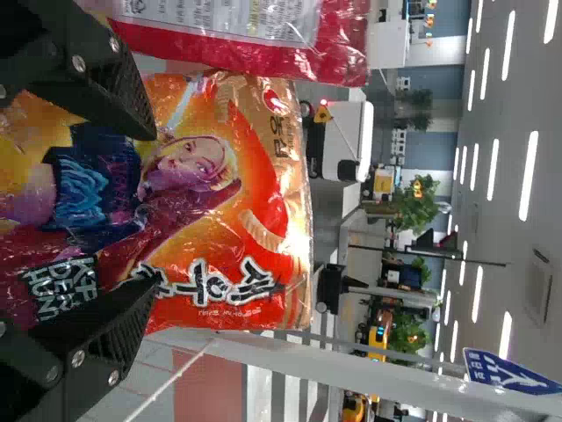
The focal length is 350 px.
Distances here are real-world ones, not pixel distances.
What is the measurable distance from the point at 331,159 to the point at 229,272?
3.043m

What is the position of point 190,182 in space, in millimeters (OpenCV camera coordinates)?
(-47, -13, 171)

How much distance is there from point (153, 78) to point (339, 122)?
3081 mm

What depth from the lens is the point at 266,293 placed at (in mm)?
183

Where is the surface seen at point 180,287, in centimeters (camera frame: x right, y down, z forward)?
(-5.0, 3.8, 16.6)

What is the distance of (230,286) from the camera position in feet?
0.572

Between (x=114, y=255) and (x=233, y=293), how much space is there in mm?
59

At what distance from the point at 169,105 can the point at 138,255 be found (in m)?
0.075

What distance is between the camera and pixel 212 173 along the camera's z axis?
0.568ft

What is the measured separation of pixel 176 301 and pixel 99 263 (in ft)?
0.130

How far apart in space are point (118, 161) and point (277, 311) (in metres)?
0.111

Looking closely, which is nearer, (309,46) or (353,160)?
(309,46)

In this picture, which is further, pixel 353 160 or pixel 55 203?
pixel 353 160

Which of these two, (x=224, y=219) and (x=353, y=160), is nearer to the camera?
(x=224, y=219)

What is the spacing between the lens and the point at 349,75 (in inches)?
7.87

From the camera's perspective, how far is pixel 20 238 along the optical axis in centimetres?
14.9

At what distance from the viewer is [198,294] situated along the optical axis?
170mm

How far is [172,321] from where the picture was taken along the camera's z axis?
0.174 metres

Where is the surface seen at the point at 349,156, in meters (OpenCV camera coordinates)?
(0.575, -0.469, 3.068)

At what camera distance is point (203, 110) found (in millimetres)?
177

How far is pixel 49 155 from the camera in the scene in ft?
0.492
